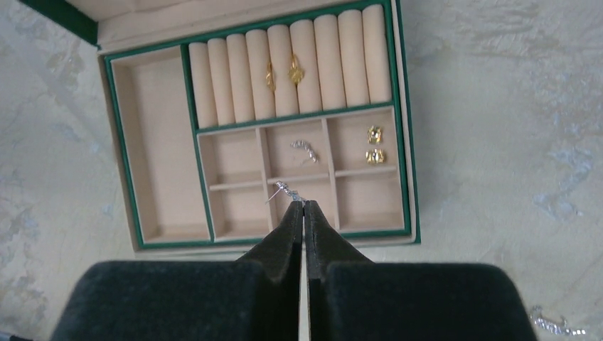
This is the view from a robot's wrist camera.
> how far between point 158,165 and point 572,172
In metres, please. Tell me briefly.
About 0.329 m apart.
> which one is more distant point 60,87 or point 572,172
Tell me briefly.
The farther one is point 60,87.
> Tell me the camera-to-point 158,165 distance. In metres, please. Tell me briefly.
It's about 0.257 m away.
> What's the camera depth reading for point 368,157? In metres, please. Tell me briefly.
Roughly 0.220 m.
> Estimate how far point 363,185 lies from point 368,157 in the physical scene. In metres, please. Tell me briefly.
They're about 0.021 m apart.
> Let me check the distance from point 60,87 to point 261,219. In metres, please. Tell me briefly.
Roughly 0.264 m in a straight line.
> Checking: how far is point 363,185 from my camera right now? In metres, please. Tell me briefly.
About 0.224 m.
